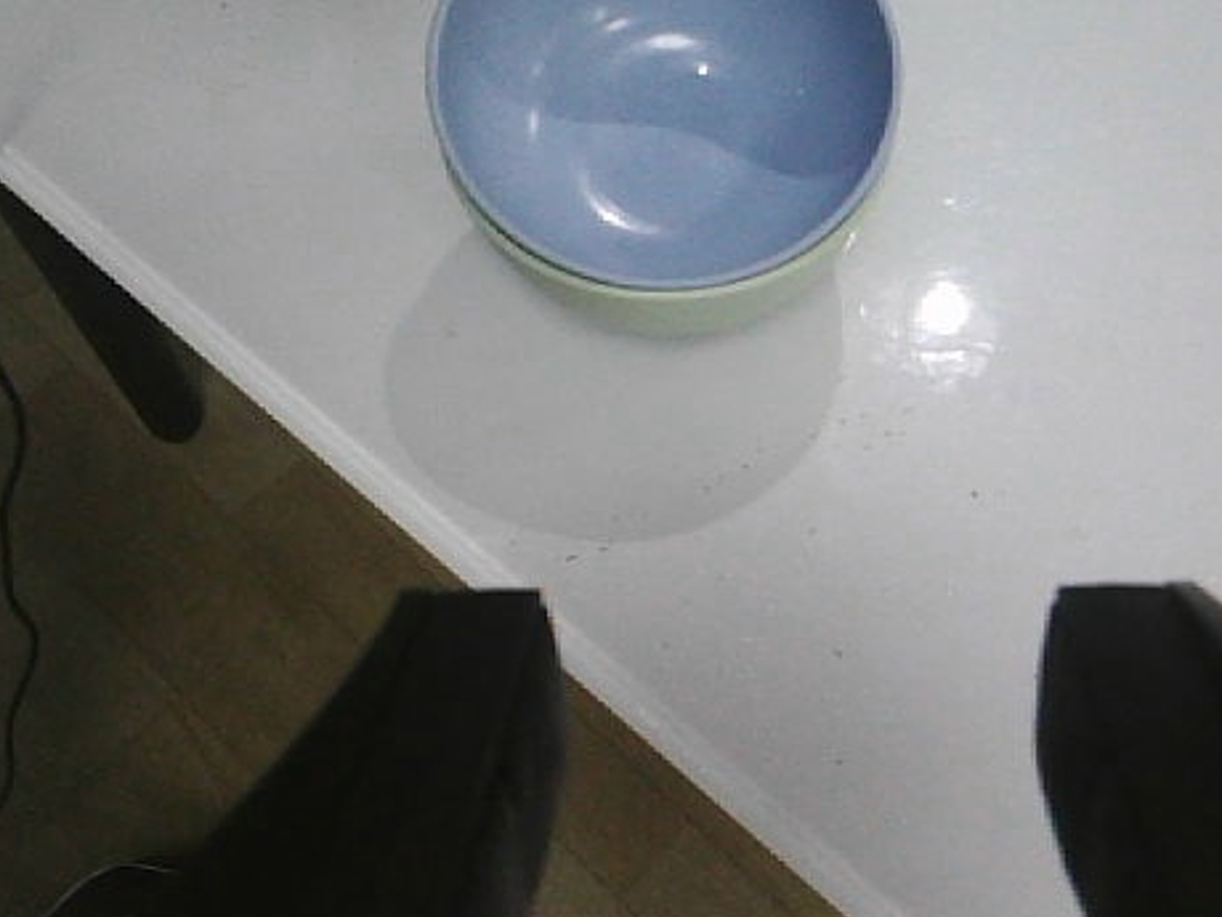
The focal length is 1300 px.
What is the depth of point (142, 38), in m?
0.469
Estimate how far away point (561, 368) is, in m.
0.406
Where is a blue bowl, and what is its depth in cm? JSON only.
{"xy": [662, 54], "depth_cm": 43.4}
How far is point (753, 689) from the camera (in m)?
0.355
